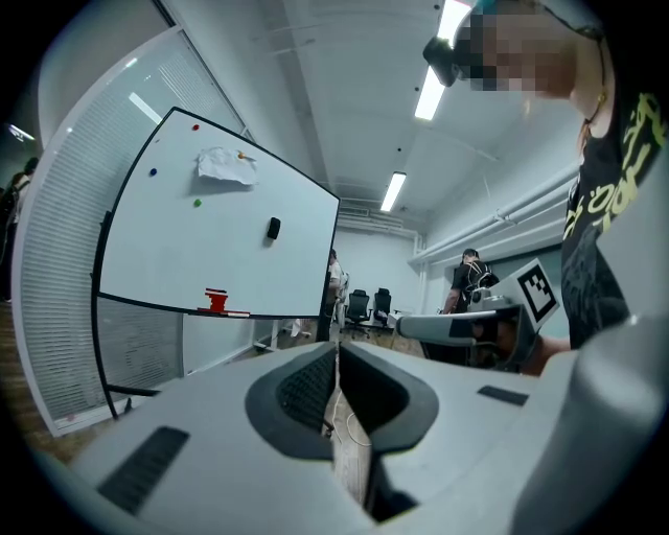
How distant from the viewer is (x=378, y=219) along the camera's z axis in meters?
4.104

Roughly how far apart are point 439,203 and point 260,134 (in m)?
3.852

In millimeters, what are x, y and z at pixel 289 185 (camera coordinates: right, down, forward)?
(-266, -481, 852)

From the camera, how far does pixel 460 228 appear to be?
2.588 metres

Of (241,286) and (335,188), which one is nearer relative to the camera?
(241,286)

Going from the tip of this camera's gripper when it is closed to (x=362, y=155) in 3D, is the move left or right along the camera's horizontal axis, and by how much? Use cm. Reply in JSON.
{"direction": "right", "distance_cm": 51.8}

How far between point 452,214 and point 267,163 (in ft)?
12.242

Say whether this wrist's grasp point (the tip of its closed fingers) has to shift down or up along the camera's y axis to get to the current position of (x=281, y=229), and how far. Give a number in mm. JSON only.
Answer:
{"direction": "up", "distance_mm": 260}

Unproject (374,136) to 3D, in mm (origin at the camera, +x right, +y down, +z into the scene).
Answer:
(671, -2159, 2126)

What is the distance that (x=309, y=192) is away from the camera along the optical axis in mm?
962

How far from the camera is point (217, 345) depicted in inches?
50.37

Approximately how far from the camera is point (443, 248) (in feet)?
8.833

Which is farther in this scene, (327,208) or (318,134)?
(318,134)

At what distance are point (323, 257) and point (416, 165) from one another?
9.090 ft

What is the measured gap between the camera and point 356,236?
4405 mm

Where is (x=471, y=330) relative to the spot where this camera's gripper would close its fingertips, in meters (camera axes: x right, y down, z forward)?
(0.119, 0.006, 0.002)

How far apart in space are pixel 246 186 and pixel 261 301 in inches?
23.21

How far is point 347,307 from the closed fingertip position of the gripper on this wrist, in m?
3.694

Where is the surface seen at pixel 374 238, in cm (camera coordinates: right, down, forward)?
(114.5, -78.9, 432.9)

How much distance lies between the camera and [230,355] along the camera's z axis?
1.458 metres

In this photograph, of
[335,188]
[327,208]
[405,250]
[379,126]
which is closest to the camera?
[327,208]

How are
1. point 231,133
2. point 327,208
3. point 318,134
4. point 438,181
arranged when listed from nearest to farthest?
point 231,133 < point 327,208 < point 318,134 < point 438,181

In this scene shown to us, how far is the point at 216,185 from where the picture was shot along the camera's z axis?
0.581 meters

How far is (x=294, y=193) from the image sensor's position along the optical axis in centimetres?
88.1

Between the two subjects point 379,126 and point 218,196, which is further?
point 379,126

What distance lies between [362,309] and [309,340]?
1.525m

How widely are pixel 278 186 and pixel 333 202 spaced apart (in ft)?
1.455
